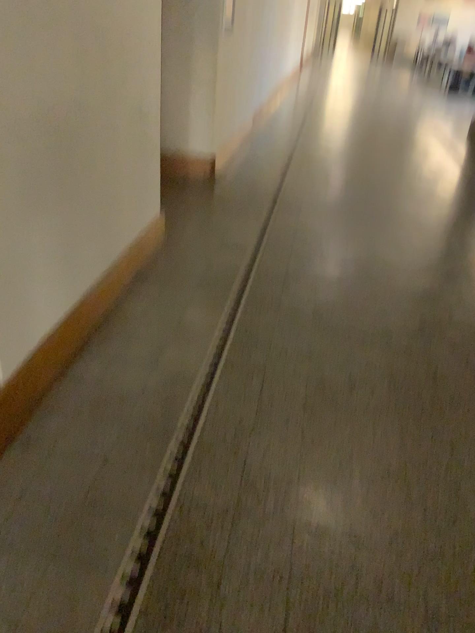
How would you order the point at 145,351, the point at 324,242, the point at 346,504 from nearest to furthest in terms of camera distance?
the point at 346,504 < the point at 145,351 < the point at 324,242

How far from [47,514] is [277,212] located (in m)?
2.97

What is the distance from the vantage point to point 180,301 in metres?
2.91

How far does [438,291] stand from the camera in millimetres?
3264

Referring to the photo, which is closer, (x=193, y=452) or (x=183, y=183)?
(x=193, y=452)

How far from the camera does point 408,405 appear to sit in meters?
2.30

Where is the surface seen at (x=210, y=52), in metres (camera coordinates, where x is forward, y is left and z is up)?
(4.55, 0.23, 2.23)

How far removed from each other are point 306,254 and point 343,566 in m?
2.30

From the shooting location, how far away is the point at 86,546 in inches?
62.6

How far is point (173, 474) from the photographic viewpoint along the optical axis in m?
1.87

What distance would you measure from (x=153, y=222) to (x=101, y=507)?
200 centimetres

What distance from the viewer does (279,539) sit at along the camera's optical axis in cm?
167

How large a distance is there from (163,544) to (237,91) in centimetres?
429

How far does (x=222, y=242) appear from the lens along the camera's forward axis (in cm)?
367

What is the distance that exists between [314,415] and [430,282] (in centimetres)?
162

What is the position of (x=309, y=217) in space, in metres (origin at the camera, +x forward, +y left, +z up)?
(4.08, -0.57, 0.72)

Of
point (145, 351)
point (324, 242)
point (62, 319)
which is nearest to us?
point (62, 319)

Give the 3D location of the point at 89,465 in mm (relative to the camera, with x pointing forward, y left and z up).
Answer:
(1868, 525, -553)

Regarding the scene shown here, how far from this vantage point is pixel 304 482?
1.88m

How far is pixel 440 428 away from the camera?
2.19m

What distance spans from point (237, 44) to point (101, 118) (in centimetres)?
280

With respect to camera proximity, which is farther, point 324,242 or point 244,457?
point 324,242

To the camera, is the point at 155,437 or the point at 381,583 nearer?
the point at 381,583
